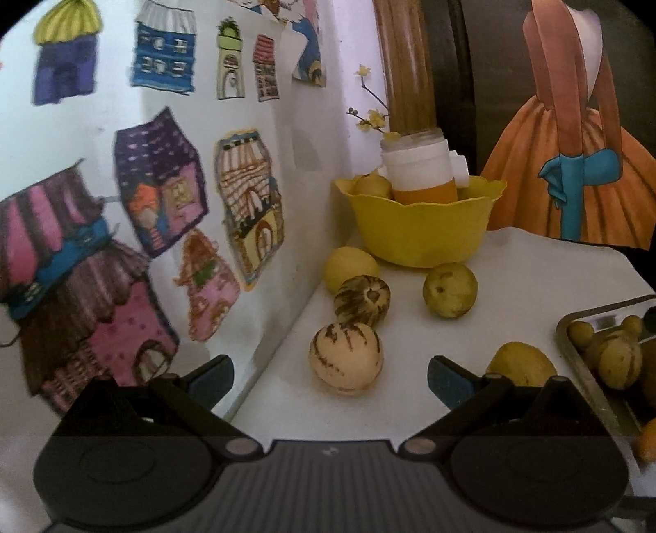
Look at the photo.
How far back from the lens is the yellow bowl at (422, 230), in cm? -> 30.3 cm
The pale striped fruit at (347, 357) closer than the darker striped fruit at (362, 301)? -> yes
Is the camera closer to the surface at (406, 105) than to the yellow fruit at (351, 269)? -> no
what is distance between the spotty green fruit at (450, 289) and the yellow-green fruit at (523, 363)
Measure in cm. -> 11.1 cm
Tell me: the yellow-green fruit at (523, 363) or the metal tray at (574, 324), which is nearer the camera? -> the yellow-green fruit
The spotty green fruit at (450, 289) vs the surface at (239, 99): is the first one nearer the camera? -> no
